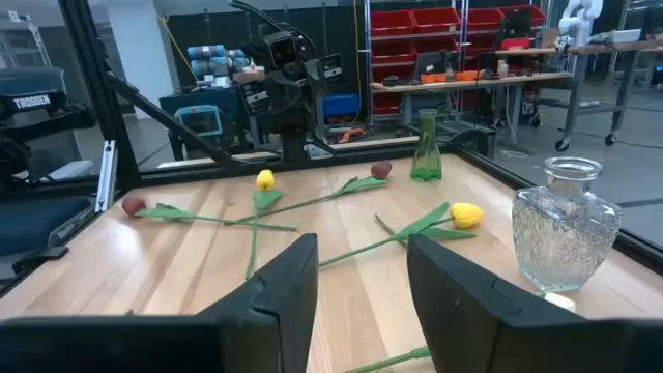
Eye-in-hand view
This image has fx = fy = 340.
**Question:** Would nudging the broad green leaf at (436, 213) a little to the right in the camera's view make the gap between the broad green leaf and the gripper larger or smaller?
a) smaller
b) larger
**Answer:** b

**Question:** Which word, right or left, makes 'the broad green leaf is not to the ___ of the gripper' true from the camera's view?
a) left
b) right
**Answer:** a

